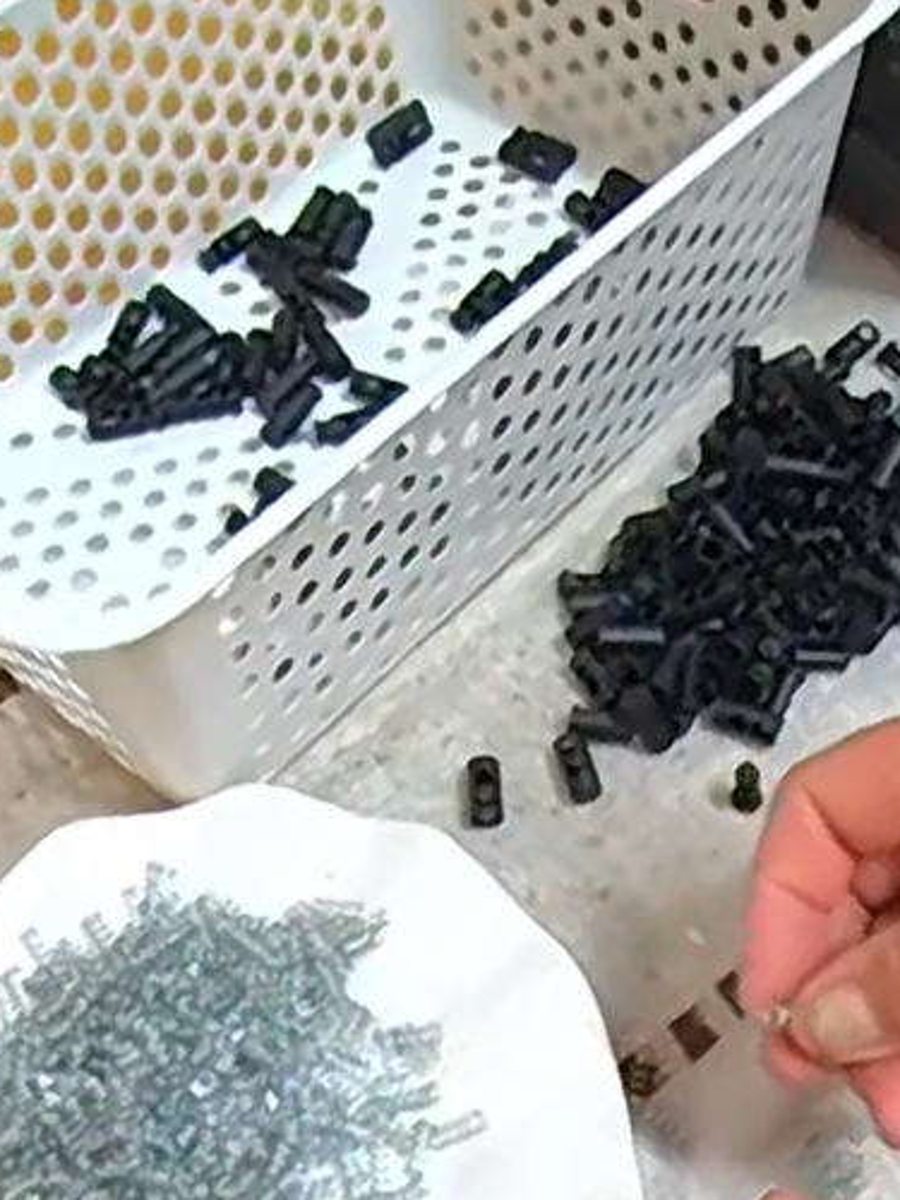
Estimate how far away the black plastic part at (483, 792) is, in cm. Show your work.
Edges: (478, 755), (484, 830)
Real size ≈ 2.1 cm
Apparent size = √((484 - 478)² + (830 - 755)²) = 75 px
Focal length ≈ 1530 px
Distance = focal length × real size / apparent size = 1530 × 2.1 / 75 = 42.8 cm
